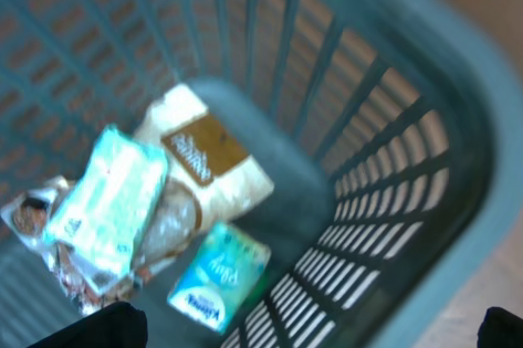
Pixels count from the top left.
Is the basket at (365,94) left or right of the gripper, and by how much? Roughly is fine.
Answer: Right: 4 cm.
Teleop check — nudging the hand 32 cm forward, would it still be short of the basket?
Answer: No.
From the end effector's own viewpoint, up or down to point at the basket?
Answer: Up.
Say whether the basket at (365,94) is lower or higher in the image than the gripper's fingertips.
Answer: Higher.
